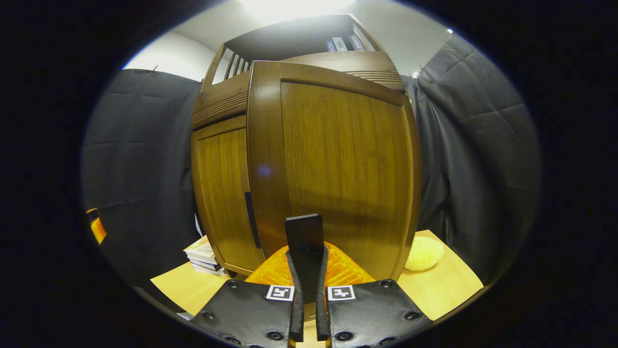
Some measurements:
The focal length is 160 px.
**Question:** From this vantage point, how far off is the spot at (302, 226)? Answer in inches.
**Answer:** 4.4 inches

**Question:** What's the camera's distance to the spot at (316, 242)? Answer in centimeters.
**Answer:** 11.2 centimeters

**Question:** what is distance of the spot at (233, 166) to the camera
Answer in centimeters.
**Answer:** 31.9 centimeters

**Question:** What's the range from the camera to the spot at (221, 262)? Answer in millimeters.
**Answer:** 386 millimeters

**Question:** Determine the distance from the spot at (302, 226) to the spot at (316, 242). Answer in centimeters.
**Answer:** 1.9 centimeters

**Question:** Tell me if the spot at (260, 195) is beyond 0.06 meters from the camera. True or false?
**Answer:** True

